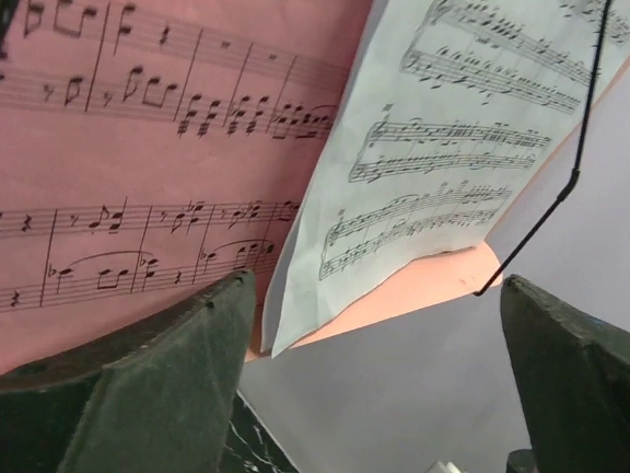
To get to the pink page seen at column 123, row 191, does the white page seen at column 464, row 100 need to travel up or down in the frame?
Down.

If the pink page seen at column 123, row 191 were picked up and set down at the white page seen at column 464, row 100, which way would it have moved across the image: left or right?
Right.

Moving the gripper 1.3 in ahead, are its fingertips carried past the white page seen at column 464, row 100? Write 1 for yes and 0 for no.
0

The white page seen at column 464, row 100 is the goal; which way does the pink page seen at column 123, row 191 move relative to the camera: farther or closer?
Farther.

